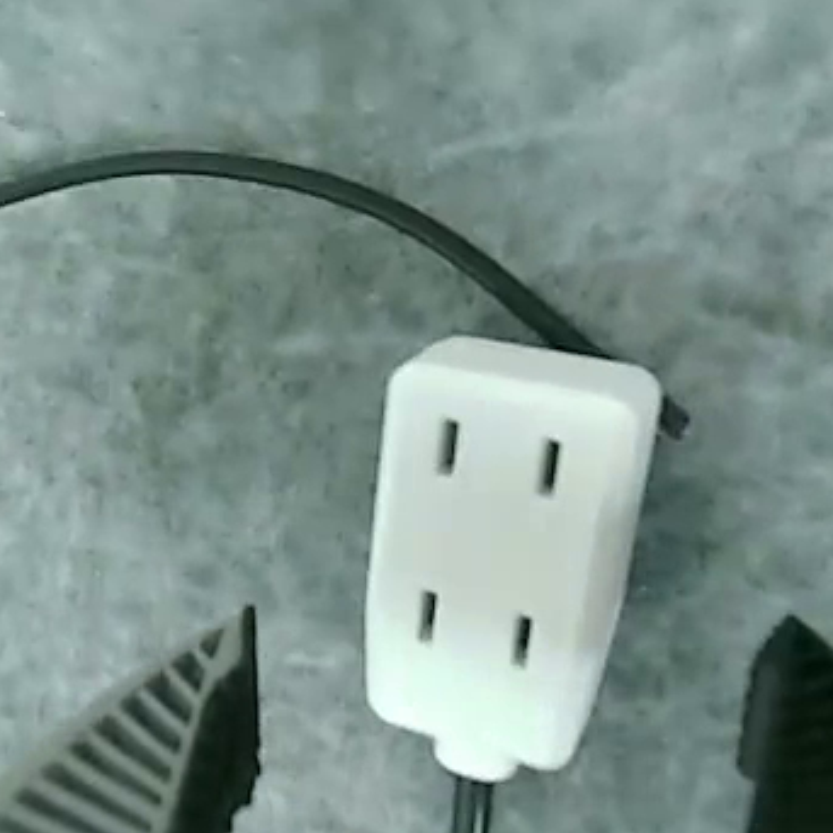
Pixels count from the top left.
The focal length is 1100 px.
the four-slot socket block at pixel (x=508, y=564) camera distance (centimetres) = 13.2
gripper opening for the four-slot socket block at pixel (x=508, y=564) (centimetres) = 3.1
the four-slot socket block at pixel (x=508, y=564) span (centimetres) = 5.4
